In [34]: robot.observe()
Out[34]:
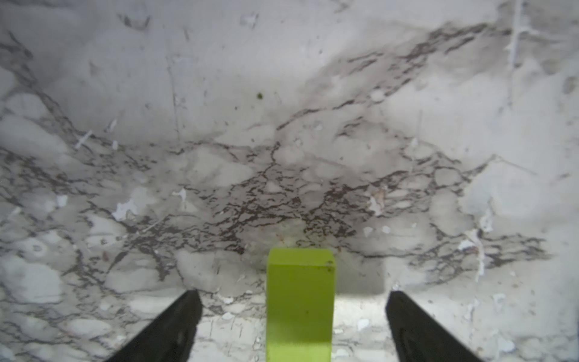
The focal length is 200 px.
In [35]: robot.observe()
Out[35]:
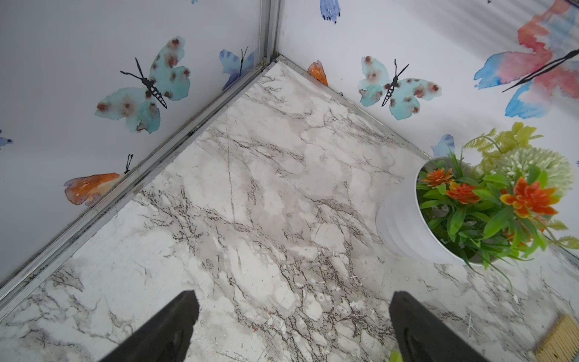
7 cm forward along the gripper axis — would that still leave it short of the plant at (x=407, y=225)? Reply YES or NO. YES
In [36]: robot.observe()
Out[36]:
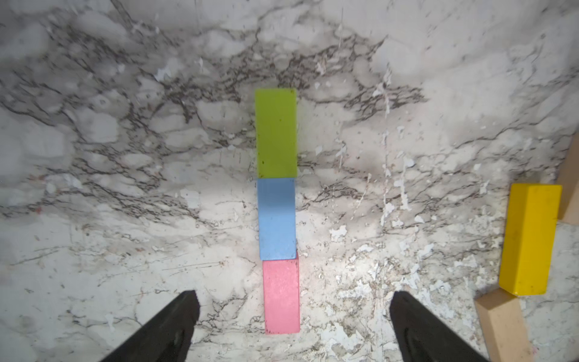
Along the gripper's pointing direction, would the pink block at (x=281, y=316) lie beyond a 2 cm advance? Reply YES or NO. YES
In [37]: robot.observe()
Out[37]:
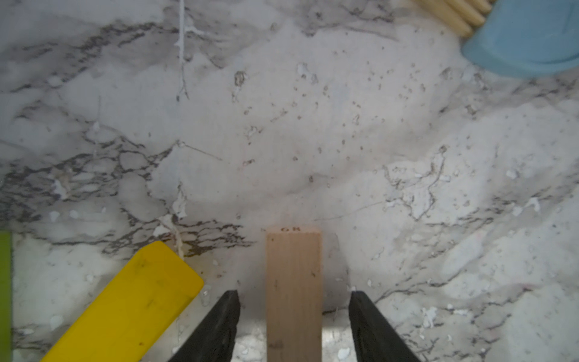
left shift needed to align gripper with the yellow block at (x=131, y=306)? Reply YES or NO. YES
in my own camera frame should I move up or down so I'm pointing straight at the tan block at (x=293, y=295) up
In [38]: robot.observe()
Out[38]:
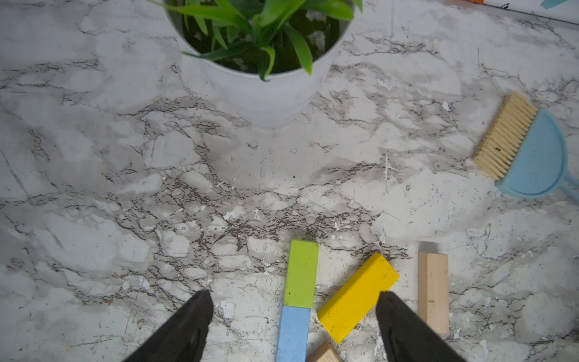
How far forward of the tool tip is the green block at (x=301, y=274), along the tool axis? 8 cm
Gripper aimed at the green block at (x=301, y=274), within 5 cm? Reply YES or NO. NO
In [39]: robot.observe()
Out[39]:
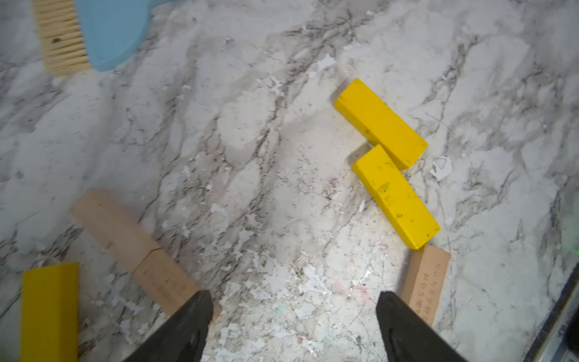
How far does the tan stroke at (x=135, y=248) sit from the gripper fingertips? 15 cm
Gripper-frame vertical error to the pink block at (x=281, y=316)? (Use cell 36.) 7 cm down
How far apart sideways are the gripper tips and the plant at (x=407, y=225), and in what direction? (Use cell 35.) 14 cm right
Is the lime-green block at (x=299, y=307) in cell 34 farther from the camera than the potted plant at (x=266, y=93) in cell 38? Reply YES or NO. NO
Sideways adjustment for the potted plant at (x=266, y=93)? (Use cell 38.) 2 cm left
